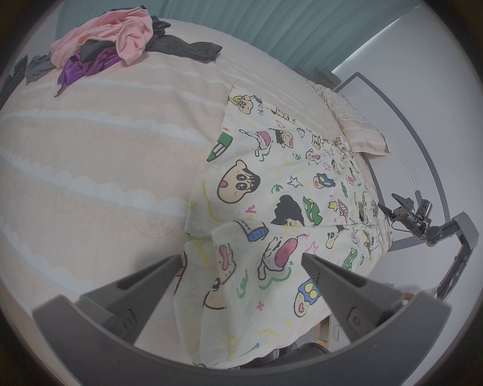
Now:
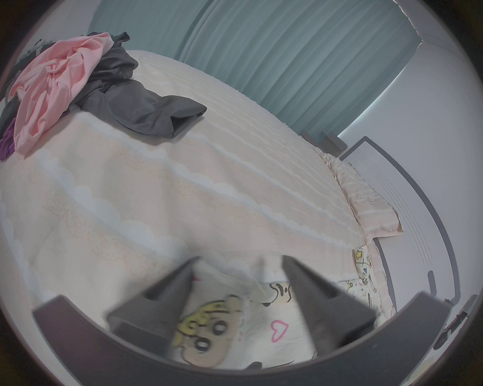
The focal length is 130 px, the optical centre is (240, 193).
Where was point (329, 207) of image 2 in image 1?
[312, 110]
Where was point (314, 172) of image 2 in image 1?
[302, 92]
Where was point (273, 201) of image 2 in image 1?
[269, 90]
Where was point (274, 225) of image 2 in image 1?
[270, 96]
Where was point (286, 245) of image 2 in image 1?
[278, 105]
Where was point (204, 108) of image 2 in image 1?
[221, 48]
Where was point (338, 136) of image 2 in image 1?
[332, 71]
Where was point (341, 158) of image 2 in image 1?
[335, 91]
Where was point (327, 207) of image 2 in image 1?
[310, 109]
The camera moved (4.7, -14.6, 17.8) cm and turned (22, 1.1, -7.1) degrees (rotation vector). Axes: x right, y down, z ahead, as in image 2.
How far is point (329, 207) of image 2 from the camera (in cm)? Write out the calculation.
In image 1: (312, 110)
Lens distortion: too large to triangulate
Depth ~ 32.0 cm
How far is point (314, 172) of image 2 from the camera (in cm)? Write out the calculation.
In image 1: (302, 92)
Lens distortion: too large to triangulate
Depth ~ 44.8 cm
